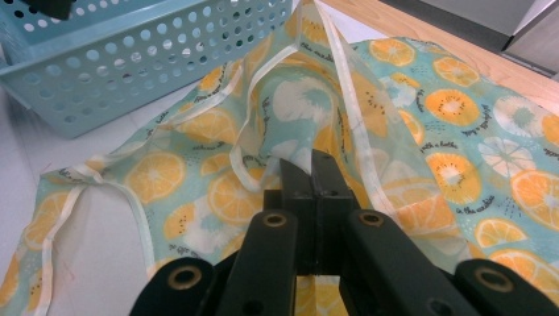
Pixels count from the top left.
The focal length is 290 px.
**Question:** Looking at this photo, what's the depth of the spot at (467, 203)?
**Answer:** Roughly 19.7 cm.

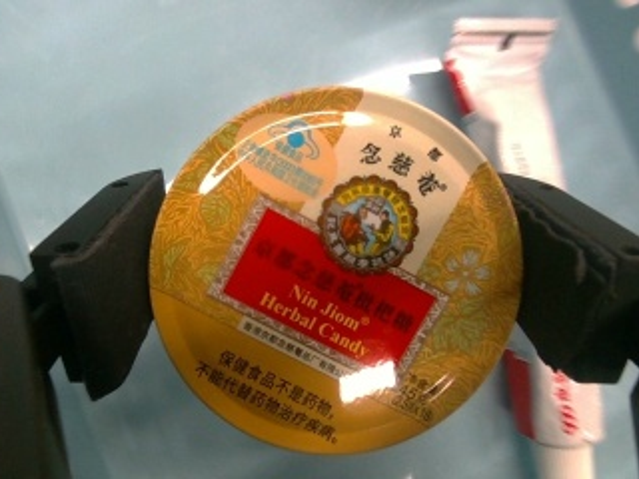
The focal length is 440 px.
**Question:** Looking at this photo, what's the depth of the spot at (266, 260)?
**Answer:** Roughly 7.2 cm.

